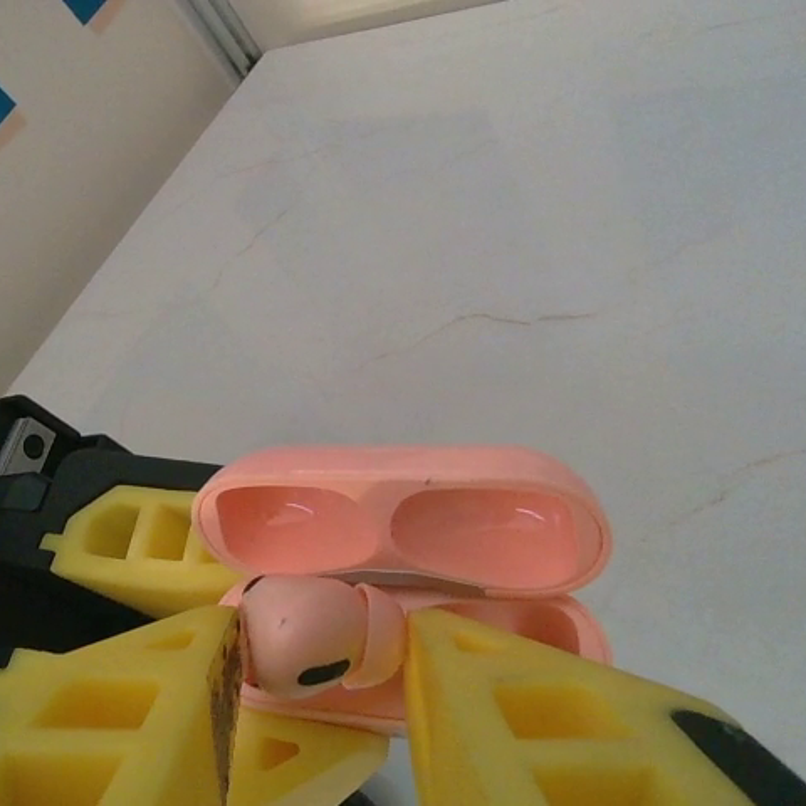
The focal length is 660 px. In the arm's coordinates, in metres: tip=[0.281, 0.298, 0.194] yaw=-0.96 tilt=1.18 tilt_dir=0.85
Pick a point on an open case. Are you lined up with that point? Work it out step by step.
Open case: pixel (486, 529)
Going straight down, the gripper lands at: (323, 639)
Offset right in the image ≈ 0.025 m
Offset up in the image ≈ 0.012 m
Image right, in the arm's axes = (cos(yaw), sin(yaw)) = (cos(-0.96), sin(-0.96)) = (0.574, -0.819)
Image up, in the arm's axes = (-sin(yaw), cos(yaw)) = (0.819, 0.574)
Move = offset right * image right + offset up * image up = 0.025 * (0.574, -0.819) + 0.012 * (0.819, 0.574) = (0.024, -0.014) m
Target = tip + move = (0.281, 0.298) + (0.024, -0.014) = (0.305, 0.284) m
Length of the move = sqrt(0.024^2 + (-0.014)^2) = 0.028 m
Lined up (within 0.02 m)? 0.028 >= 0.02, so no
